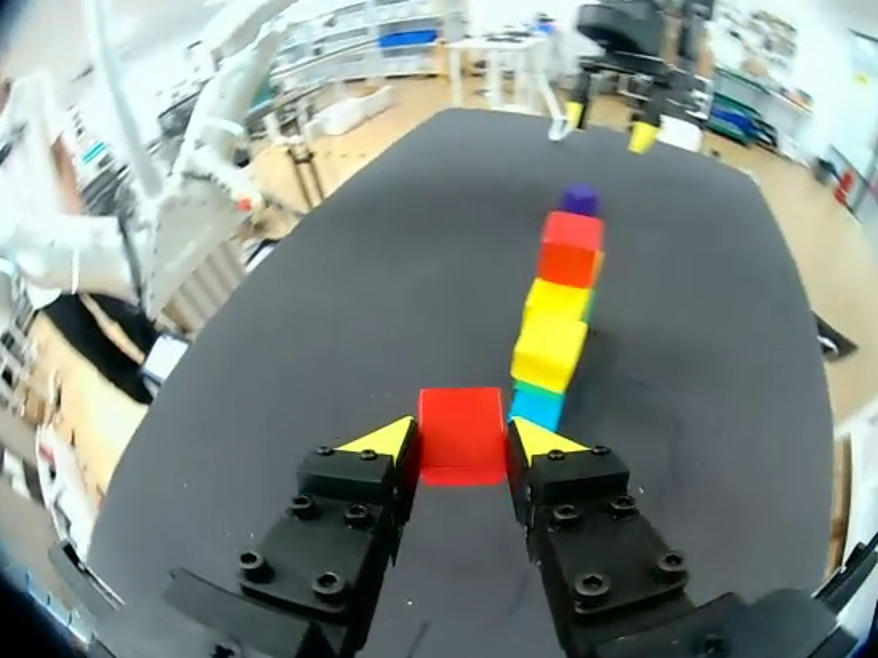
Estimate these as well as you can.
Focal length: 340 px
| the yellow cube near column 548, row 349 real width (inches) | 1.2 |
| the purple cube near column 580, row 199 or the yellow cube near column 548, row 349 nearer camera | yellow cube |
| depth to the small red plastic cube near column 462, row 421 (inches) | 4.4 |
